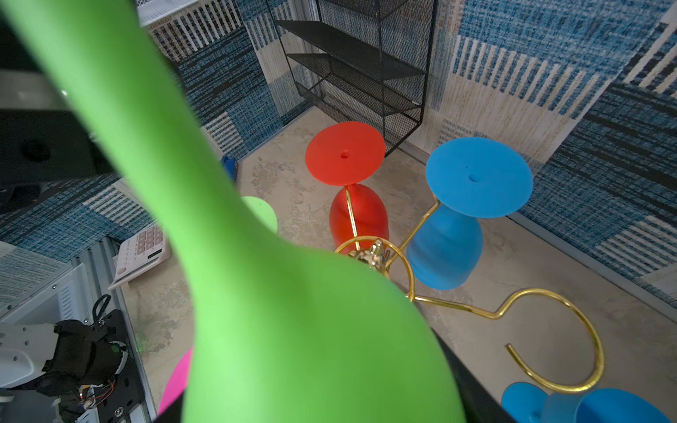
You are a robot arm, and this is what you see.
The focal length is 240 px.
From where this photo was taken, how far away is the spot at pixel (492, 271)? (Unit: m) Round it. Its depth is about 0.44 m.
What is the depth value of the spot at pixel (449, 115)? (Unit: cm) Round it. About 51 cm.
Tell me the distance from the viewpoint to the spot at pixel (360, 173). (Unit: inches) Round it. Somewhere near 8 in.
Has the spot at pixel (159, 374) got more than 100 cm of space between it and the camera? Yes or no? no
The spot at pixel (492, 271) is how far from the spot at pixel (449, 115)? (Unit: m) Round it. Straight line: 0.30 m.
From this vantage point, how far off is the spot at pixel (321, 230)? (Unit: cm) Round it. The depth is 54 cm.
